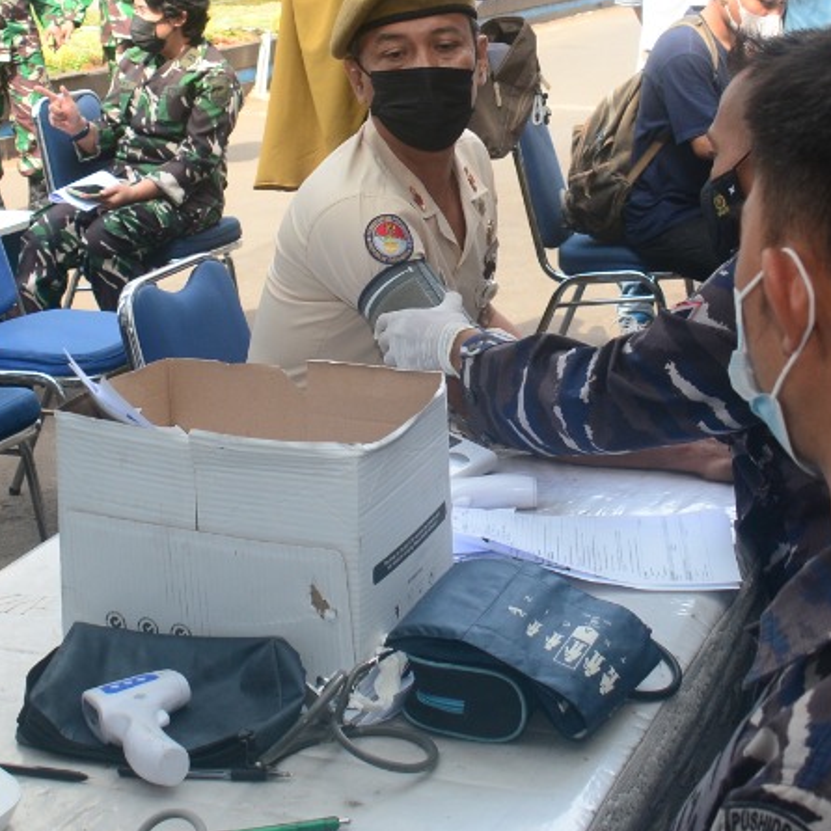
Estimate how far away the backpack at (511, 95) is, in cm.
410.5
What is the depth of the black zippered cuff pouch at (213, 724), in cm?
175.1
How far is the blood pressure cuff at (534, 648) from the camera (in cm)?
172.9
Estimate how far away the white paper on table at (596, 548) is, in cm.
225.0
